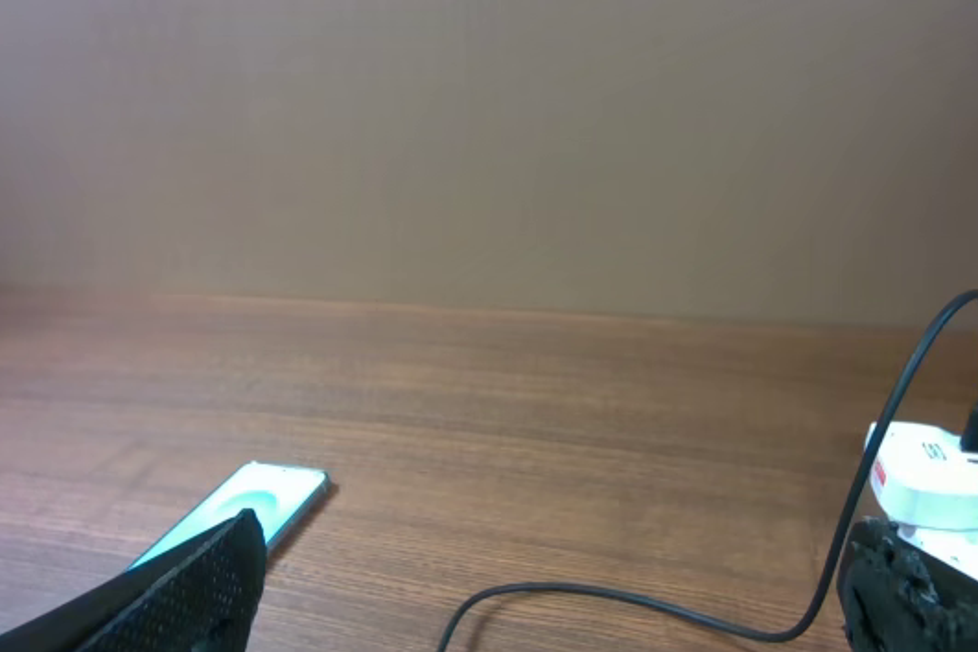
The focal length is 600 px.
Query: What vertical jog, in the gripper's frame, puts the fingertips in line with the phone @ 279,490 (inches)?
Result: You'd move 7.3 in down.
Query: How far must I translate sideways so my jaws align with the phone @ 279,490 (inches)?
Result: Close to 7.1 in to the left.
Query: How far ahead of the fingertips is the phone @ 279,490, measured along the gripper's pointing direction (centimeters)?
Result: That'd be 23.5 cm.
